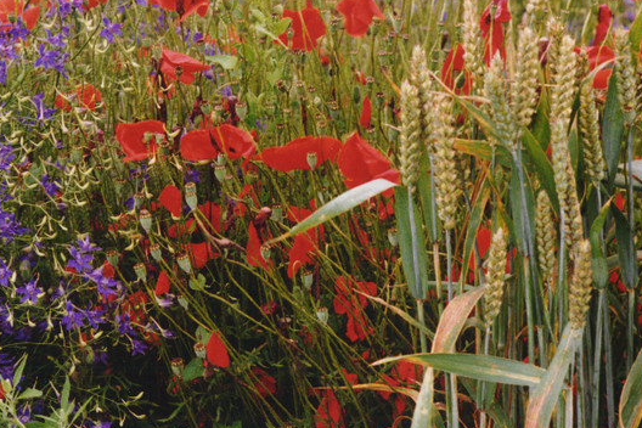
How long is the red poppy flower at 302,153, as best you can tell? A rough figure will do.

Somewhere around 54 millimeters.

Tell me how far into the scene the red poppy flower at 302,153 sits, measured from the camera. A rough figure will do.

Estimated at 1088 millimeters.

